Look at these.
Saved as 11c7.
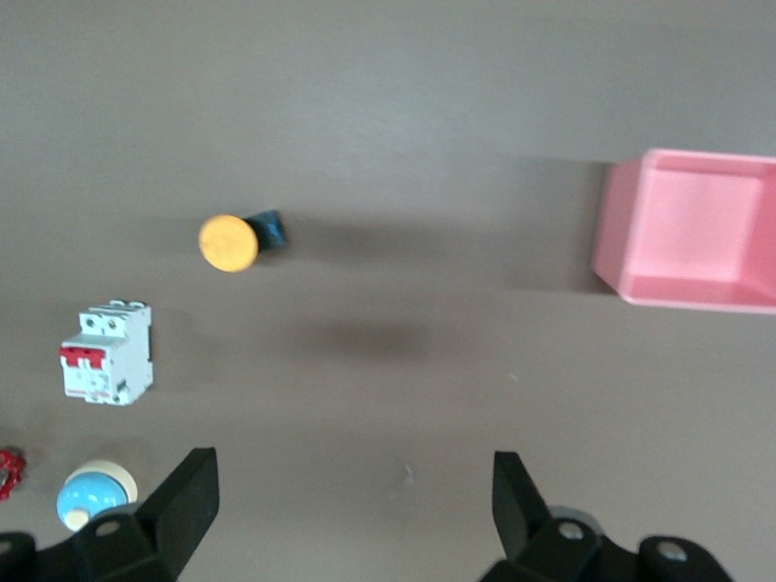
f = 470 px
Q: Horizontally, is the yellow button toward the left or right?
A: Left
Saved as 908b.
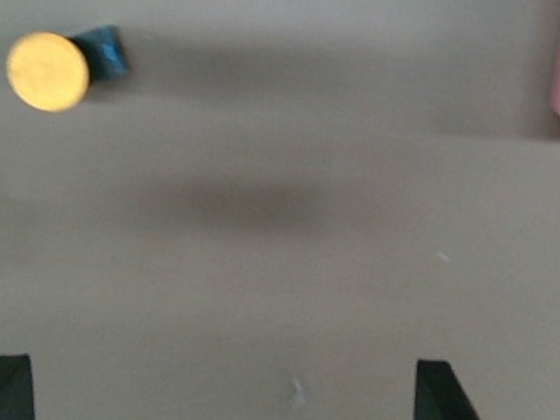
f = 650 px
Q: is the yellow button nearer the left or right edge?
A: Left
